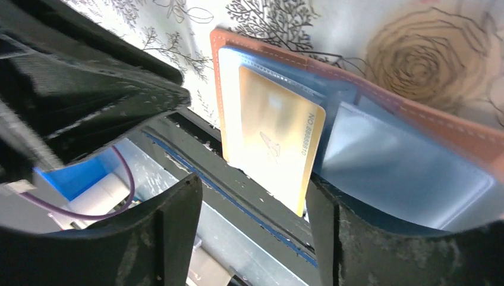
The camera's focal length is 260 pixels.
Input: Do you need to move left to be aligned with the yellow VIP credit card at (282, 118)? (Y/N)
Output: N
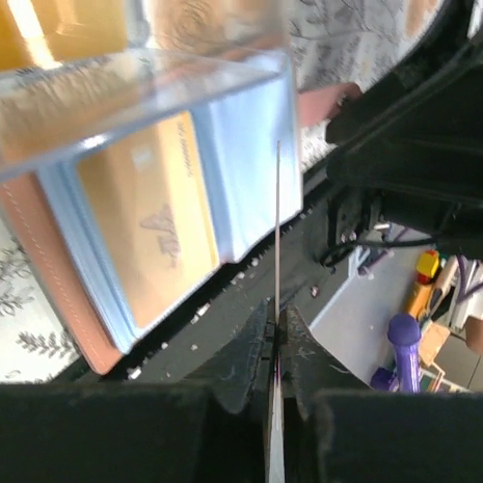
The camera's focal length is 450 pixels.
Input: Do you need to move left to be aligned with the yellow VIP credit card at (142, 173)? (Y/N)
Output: Y
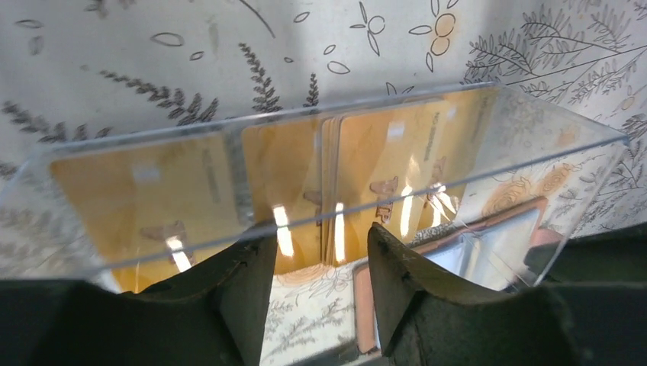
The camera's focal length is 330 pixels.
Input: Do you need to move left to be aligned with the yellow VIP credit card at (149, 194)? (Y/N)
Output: Y
